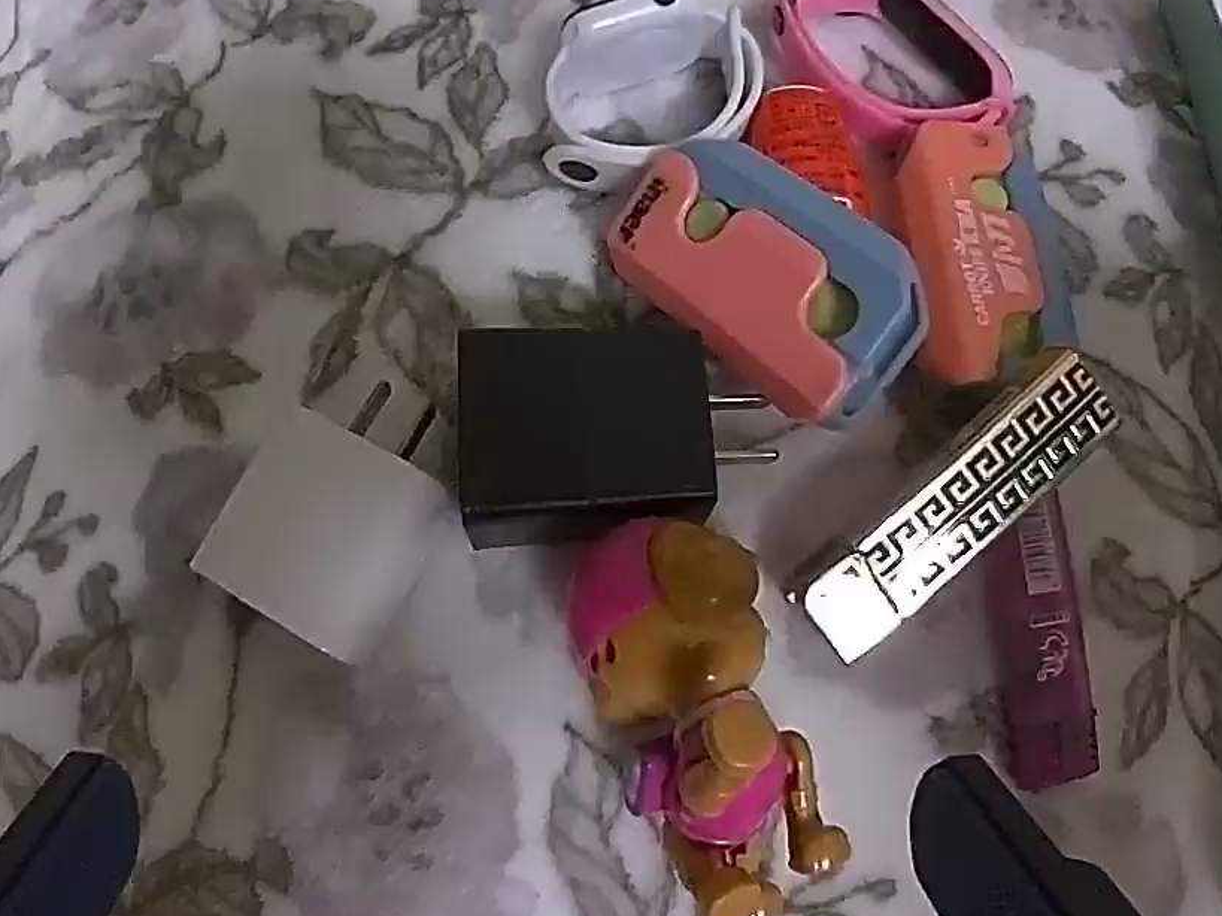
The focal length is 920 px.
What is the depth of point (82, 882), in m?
0.09
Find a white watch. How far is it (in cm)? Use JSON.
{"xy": [651, 88], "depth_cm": 22.3}
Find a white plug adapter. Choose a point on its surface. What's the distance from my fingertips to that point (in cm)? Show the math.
Where the fingertips would meet: at (517, 738), depth ≈ 13.1 cm
White plug adapter: at (323, 543), depth ≈ 17.8 cm
Ahead = object depth − fingertip depth = 17.8 − 13.1 = 4.7 cm
Right of the fingertips ≈ -3.8 cm
Down from the fingertips ≈ -2.6 cm
Total distance = √(ahead² + right² + down²) = √(4.7² + (-3.8)² + (-2.6)²) = 6.6 cm
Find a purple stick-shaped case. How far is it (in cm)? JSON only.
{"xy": [1046, 655], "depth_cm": 16.7}
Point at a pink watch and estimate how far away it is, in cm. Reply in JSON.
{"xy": [890, 51], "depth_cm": 21.7}
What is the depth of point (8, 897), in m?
0.07
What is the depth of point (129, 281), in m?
0.23
